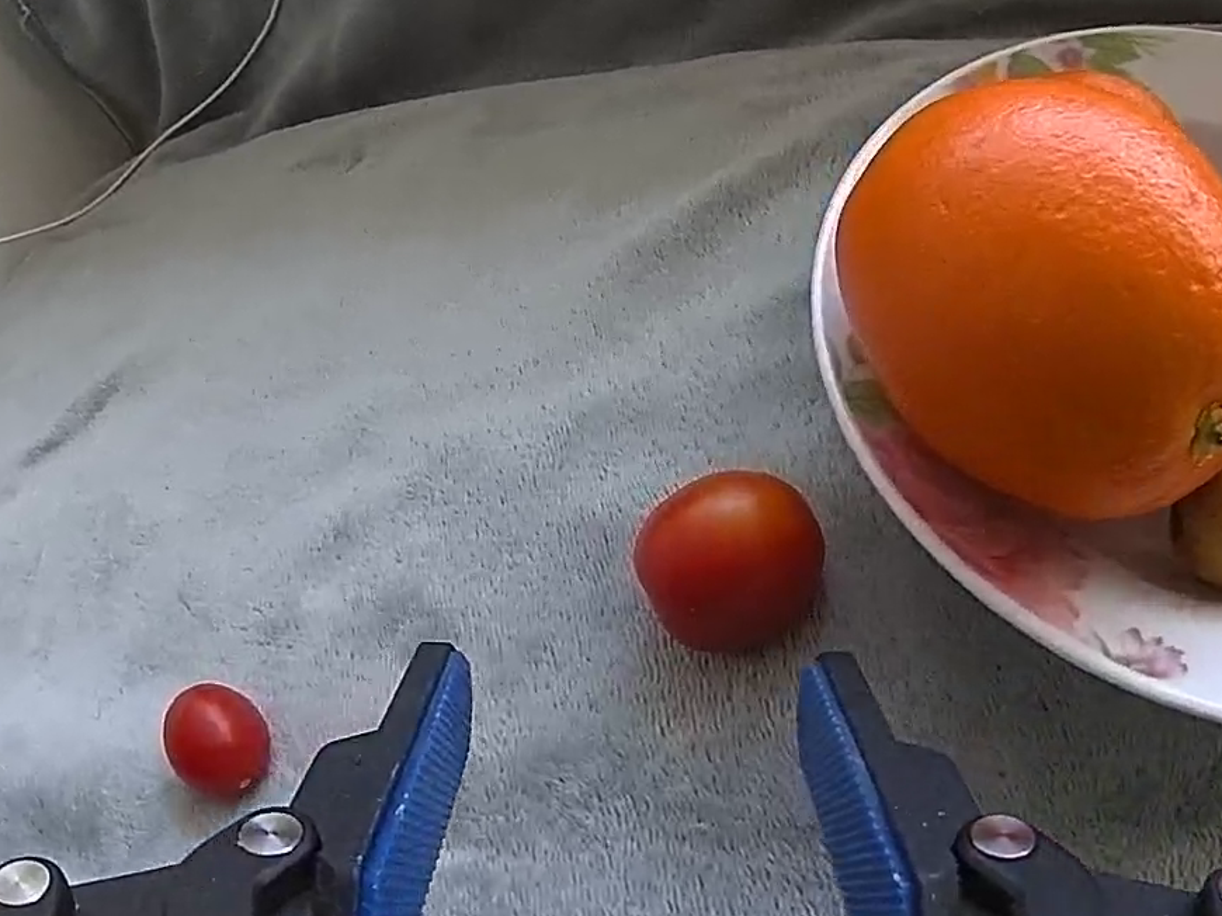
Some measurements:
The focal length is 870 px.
* **the larger red tomato at pixel <732, 548> measured width:** 1.2 in
* **the larger red tomato at pixel <732, 548> depth (from camera):** 5.5 in
